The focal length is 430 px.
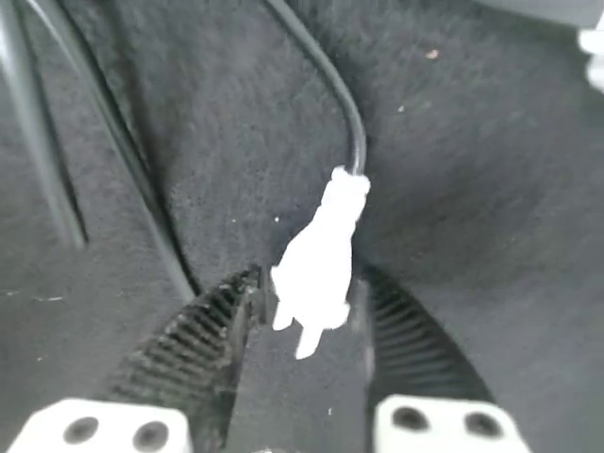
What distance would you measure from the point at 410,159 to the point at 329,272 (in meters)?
0.036

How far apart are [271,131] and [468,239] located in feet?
0.199

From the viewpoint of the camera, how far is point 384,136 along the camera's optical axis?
10.1cm

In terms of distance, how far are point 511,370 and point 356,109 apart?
0.353 ft

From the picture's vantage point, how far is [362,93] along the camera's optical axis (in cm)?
9.6

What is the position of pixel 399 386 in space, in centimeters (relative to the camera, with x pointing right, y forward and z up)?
(2.0, 8.5, -3.3)

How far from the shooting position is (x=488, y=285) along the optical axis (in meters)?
0.125

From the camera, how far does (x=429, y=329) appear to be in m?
0.099

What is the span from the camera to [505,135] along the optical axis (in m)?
0.100

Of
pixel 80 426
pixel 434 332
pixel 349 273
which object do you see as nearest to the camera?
pixel 80 426

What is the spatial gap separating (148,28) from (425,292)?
0.100m

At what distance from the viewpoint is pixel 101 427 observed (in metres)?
0.073

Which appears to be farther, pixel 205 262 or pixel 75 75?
pixel 205 262

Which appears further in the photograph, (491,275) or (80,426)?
(491,275)

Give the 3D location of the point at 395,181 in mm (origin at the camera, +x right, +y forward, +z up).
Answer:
(25, 108, 10)

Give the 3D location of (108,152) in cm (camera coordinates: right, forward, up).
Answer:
(-4.6, 10.5, 1.7)

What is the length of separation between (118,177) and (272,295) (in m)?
0.053

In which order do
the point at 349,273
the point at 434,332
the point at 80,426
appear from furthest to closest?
the point at 349,273, the point at 434,332, the point at 80,426

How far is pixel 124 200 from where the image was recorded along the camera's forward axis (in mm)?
113

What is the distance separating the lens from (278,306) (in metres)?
0.127

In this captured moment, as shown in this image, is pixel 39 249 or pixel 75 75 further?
pixel 39 249

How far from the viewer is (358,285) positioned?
0.119 m

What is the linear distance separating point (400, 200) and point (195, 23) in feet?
0.208
